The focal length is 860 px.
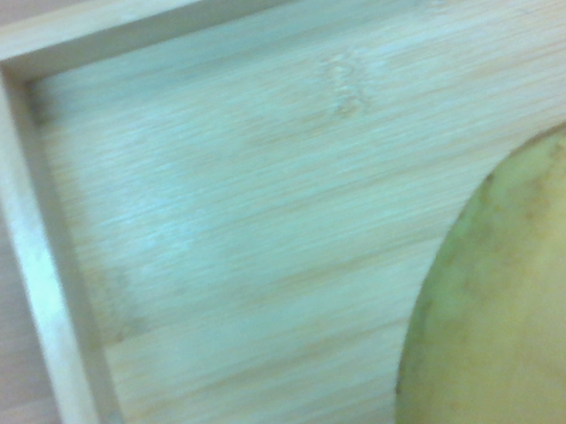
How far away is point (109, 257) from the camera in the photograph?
245mm

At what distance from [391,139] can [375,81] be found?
1.8 centimetres

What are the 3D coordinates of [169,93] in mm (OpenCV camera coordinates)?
(-33, -34, 248)

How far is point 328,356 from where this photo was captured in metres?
0.25

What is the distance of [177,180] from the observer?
24.7 cm

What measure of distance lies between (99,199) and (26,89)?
3.8 cm

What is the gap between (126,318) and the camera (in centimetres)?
24.5

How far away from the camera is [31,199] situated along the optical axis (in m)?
0.23

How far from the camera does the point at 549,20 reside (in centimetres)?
25.7

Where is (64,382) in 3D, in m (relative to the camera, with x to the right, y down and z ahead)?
(-0.056, 0.044, 0.222)

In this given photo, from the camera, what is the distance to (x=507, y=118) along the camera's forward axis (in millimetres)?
254

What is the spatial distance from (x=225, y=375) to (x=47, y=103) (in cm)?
9.3

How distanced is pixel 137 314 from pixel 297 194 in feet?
0.19

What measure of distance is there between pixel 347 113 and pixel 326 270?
46mm

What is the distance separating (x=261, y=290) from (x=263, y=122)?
0.05 meters

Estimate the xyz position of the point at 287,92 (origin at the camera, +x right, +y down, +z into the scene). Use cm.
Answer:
(0.1, -3.5, 25.0)

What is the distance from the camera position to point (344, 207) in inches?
9.84

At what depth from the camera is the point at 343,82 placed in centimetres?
25.1
